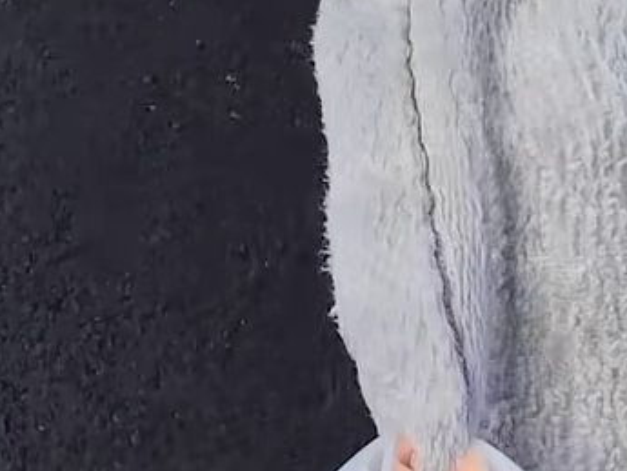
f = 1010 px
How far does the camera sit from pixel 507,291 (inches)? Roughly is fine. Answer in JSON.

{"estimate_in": 5}

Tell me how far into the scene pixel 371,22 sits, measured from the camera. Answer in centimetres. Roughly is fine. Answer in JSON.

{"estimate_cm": 14}

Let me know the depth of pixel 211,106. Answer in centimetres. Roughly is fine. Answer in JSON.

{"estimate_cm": 14}

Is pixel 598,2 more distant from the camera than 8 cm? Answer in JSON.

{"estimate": true}

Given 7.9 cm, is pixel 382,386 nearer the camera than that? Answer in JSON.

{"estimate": false}

